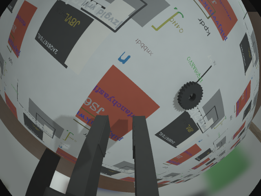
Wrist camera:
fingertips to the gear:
3.2 inches
